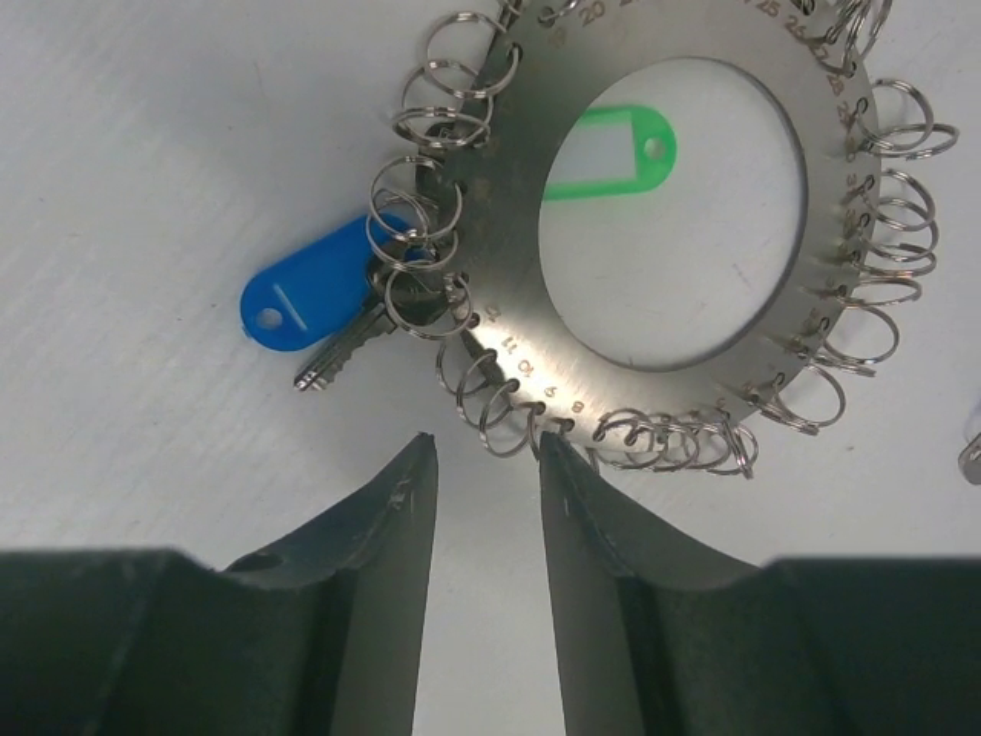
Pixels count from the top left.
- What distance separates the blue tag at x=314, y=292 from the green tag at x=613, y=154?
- 8.8 cm
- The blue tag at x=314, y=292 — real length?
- 3.5 cm
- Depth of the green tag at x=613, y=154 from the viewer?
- 16.3 cm
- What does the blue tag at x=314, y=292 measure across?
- 2.1 cm
